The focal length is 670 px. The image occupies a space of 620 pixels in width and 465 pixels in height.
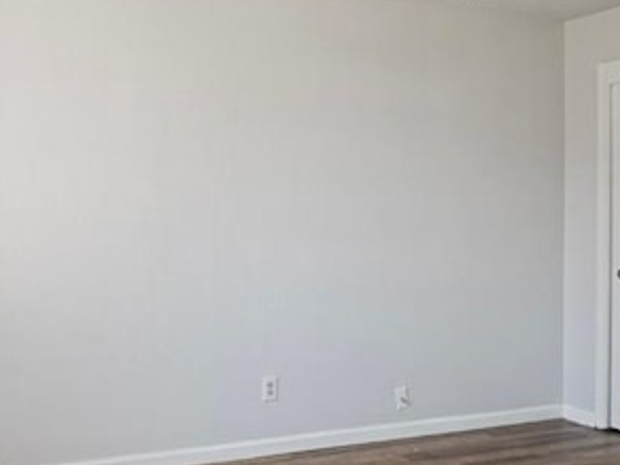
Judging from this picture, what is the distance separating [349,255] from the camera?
3873 millimetres

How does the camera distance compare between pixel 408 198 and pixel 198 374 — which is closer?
pixel 198 374

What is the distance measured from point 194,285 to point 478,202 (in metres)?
1.89

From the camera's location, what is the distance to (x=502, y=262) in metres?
4.40

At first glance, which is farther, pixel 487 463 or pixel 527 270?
pixel 527 270

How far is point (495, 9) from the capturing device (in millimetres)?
4258

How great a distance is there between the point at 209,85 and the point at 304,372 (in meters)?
1.65

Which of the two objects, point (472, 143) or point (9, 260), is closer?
point (9, 260)

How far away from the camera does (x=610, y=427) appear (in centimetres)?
448

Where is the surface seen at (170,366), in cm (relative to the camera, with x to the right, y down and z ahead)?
(-72, 69, 338)

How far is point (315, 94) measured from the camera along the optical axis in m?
3.74

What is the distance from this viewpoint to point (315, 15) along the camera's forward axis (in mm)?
3718

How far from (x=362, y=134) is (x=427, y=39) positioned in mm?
742

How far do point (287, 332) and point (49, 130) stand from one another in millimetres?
1660

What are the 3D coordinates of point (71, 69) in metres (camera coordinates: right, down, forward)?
(-1.17, -0.80, 3.07)

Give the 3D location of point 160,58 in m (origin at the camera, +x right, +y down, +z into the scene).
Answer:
(-0.77, -0.89, 3.29)

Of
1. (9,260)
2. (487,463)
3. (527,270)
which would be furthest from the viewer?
(527,270)

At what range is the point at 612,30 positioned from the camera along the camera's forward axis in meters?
4.34

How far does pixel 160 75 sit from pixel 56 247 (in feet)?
3.34

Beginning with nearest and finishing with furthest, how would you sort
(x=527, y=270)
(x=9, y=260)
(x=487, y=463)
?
(x=9, y=260) < (x=487, y=463) < (x=527, y=270)

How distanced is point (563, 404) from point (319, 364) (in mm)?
1806

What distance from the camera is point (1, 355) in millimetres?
2958

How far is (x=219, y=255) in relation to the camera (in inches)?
138
